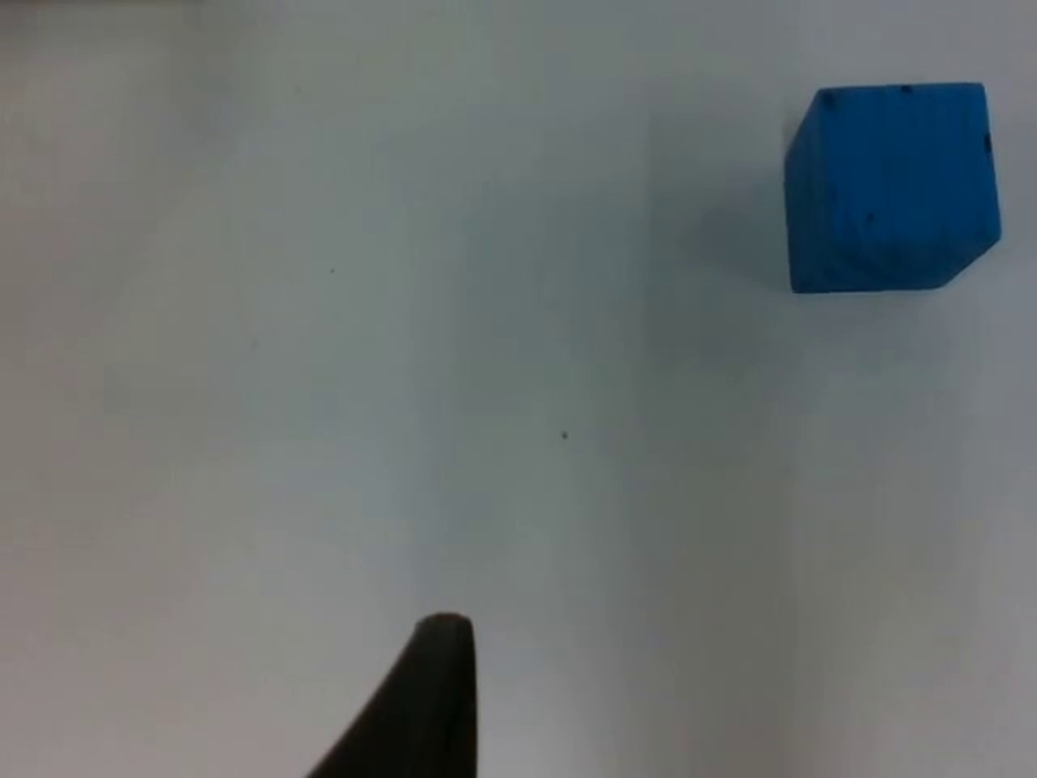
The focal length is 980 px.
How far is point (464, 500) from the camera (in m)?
0.33
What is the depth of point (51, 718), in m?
0.32
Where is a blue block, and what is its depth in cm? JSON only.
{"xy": [891, 185], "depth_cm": 28.9}
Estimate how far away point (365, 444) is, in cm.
33.6
